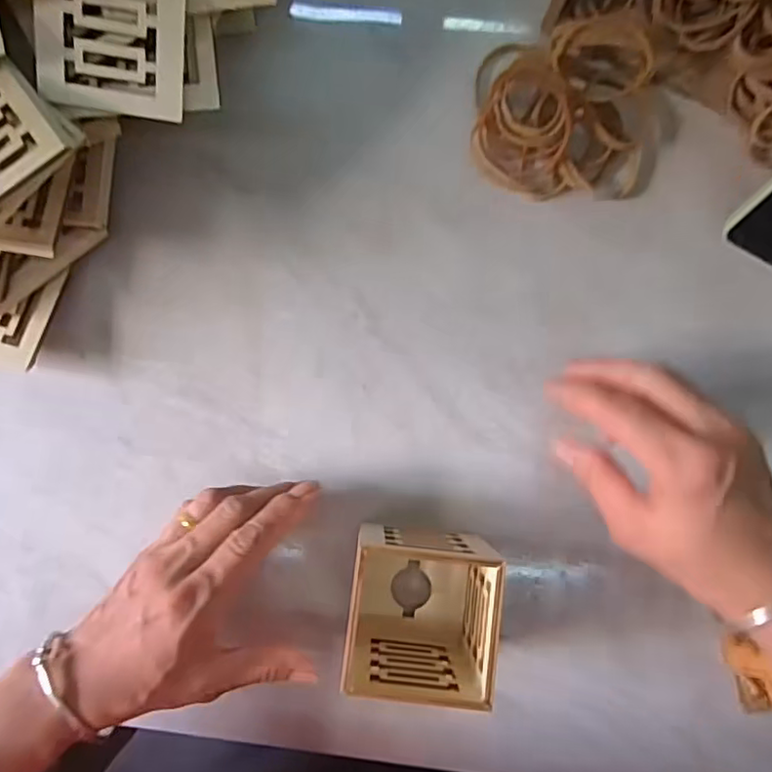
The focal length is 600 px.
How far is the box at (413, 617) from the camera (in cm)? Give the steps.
Edge pixels: (435, 531), (414, 704)
True size ~ 9.0 cm
Size in pixels = sqrt((435 - 414)**2 + (704 - 531)**2) = 174 px
Depth = focal length * true size / size in pixels = 600 * 9.0 / 174 = 31.0 cm
